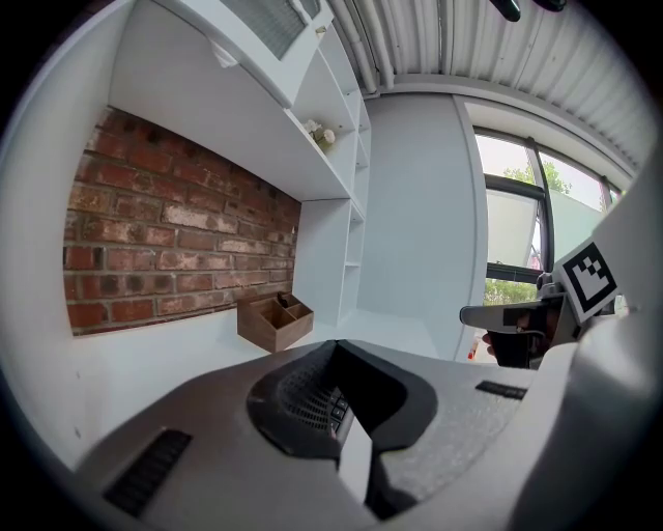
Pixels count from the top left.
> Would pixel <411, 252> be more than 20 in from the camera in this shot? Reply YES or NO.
YES
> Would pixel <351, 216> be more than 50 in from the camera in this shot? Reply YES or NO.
NO
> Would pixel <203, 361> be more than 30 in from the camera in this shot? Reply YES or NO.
NO
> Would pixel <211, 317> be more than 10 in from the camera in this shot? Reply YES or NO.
YES
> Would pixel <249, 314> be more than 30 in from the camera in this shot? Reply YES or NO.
NO
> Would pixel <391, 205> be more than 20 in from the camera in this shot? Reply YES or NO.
YES
